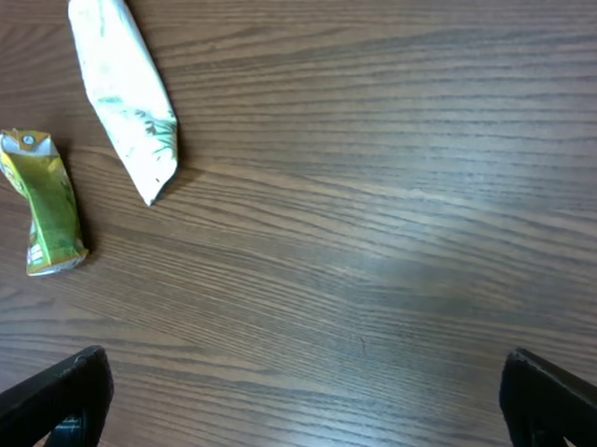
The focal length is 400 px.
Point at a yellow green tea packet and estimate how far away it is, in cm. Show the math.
Position in the image: (26, 154)
Edges: (21, 130), (60, 270)
Apparent size = sqrt((60 - 21)^2 + (270 - 130)^2) = 145 px
Physical size ≈ 13.4 cm
Distance from the camera = focal length * physical size / apparent size = 400 * 13.4 / 145 = 37.0 cm
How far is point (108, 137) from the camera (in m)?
0.40
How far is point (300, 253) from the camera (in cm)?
32.9
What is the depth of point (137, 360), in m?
0.38
